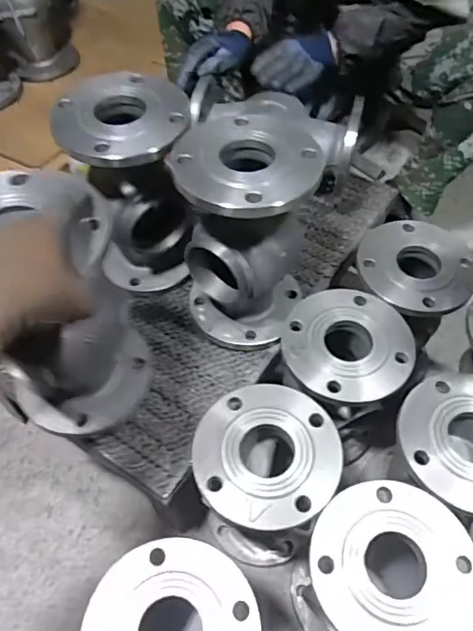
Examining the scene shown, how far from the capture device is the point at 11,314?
341 mm

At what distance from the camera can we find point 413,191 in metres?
1.00

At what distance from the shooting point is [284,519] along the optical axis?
56.5 centimetres

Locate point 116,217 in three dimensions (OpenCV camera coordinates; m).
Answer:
(-0.166, -0.135, 0.711)

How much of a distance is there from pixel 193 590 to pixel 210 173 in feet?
1.48

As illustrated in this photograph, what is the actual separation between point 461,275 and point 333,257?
215 mm

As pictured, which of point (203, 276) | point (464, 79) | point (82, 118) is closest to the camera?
point (82, 118)

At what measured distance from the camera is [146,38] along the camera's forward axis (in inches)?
61.22

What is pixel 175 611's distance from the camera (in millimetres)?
547

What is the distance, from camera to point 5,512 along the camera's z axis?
2.731 feet

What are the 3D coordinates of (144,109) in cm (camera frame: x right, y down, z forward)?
(-11.7, -26.4, 66.1)

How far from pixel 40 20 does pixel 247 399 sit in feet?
3.64

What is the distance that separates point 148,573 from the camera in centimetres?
52.6

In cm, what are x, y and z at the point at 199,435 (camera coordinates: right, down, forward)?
(-4.4, 14.3, 60.6)

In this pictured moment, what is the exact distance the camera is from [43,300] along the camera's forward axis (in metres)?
0.37

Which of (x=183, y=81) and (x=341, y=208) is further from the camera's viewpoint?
(x=341, y=208)

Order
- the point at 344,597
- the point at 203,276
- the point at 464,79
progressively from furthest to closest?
the point at 464,79 > the point at 203,276 > the point at 344,597

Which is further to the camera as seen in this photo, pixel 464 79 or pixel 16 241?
pixel 464 79

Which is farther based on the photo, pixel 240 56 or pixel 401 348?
pixel 240 56

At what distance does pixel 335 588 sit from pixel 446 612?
4.48 inches

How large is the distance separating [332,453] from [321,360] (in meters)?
0.14

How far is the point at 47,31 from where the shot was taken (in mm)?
1286

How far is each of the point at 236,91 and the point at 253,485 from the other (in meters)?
0.95
